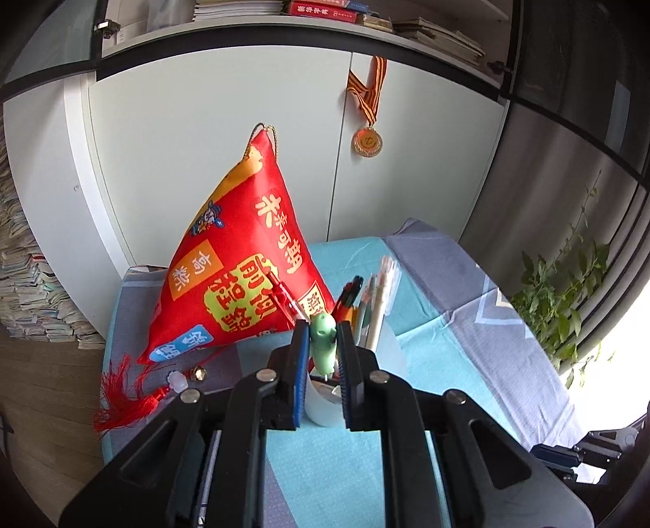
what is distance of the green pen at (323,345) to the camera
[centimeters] 11.8
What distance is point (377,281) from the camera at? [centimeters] 16.2
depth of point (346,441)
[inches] 7.3
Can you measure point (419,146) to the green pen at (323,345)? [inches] 23.0
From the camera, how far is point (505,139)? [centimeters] 59.7
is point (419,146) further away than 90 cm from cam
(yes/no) No
